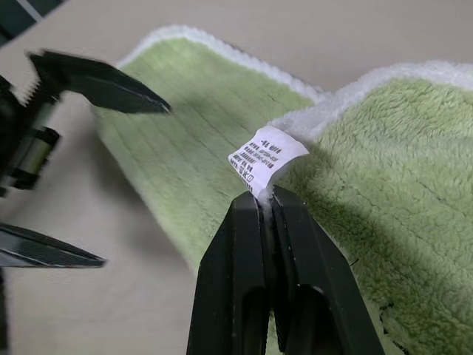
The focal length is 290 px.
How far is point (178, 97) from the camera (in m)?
0.205
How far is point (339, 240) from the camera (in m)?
0.096
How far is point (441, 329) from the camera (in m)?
0.074
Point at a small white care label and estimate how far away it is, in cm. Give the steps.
Position in the image: (264, 158)
Edges: (240, 179), (289, 135)
Size in pixels = √((289 − 240)² + (179 − 135)²) = 66 px
Real size ≈ 2.3 cm
Distance from the camera = focal length × real size / size in pixels = 290 × 2.3 / 66 = 10.1 cm
